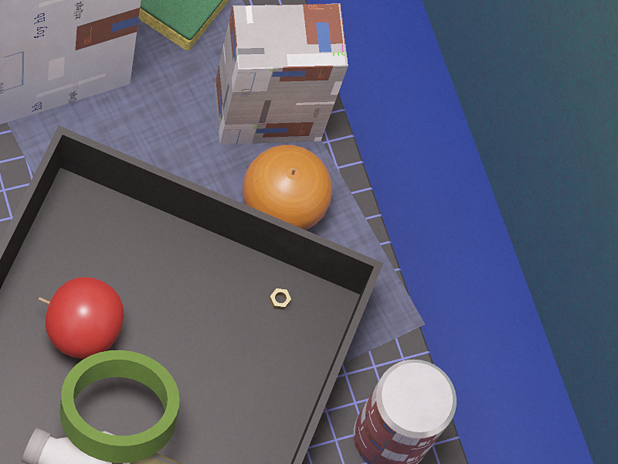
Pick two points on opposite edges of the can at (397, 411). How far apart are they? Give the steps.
Real size ≈ 6.5 cm
Edge pixels: (371, 394), (437, 438)
Apparent size = √((437 − 371)² + (438 − 394)²) = 79 px
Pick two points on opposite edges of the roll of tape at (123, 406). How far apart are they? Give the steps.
Real size ≈ 9.3 cm
Edge pixels: (61, 401), (177, 411)
Apparent size = √((177 − 61)² + (411 − 401)²) = 116 px
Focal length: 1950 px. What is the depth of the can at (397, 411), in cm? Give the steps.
Depth = focal length × real size / apparent size = 1950 × 6.5 / 79 = 160.4 cm
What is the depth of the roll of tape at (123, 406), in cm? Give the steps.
Depth = focal length × real size / apparent size = 1950 × 9.3 / 116 = 156.3 cm
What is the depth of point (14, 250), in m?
1.660
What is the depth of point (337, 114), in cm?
178.3
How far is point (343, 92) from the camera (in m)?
2.484
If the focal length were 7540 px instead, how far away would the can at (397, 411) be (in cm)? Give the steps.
Depth = focal length × real size / apparent size = 7540 × 6.5 / 79 = 620.4 cm
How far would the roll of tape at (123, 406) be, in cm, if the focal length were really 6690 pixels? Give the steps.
Depth = focal length × real size / apparent size = 6690 × 9.3 / 116 = 536.4 cm
